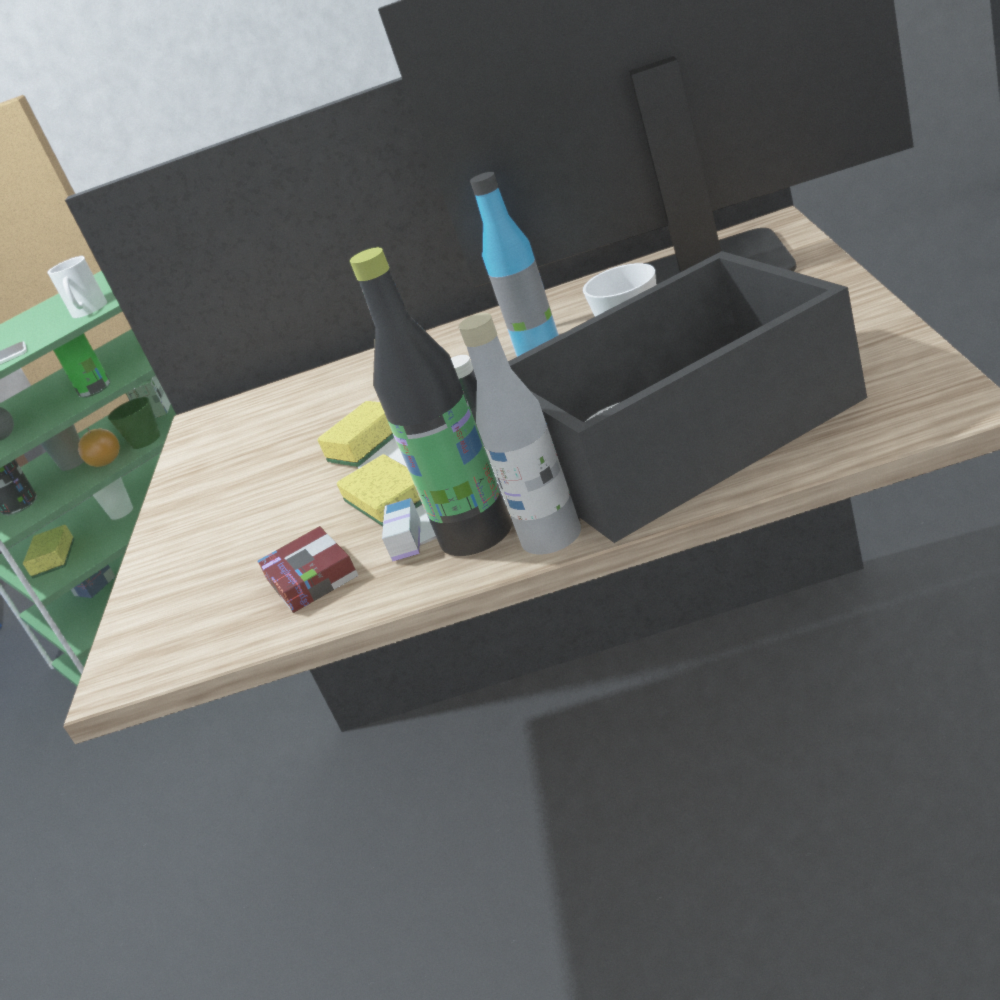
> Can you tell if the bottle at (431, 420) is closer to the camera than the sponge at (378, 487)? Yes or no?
yes
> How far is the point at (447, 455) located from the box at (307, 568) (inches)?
7.8 inches
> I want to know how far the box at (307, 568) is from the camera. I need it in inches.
45.6 inches
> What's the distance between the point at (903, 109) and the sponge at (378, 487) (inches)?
31.3 inches
